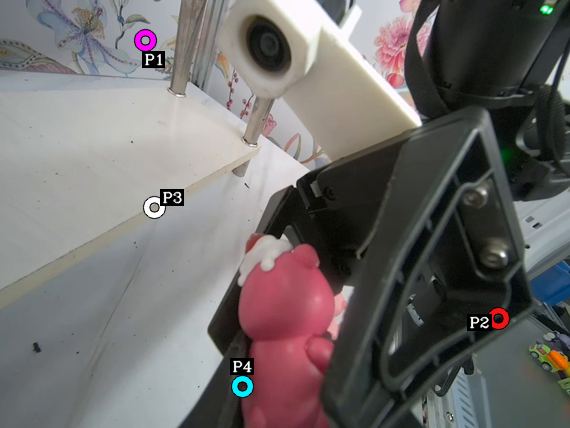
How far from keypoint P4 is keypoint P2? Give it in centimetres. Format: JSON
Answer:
{"answer_cm": 8.3}
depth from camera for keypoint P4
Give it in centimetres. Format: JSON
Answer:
{"answer_cm": 7.8}
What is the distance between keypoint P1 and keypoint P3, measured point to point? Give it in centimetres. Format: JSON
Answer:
{"answer_cm": 55.3}
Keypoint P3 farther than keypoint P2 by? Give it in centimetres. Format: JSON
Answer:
{"answer_cm": 17.7}
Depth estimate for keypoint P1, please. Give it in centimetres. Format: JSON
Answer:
{"answer_cm": 59.2}
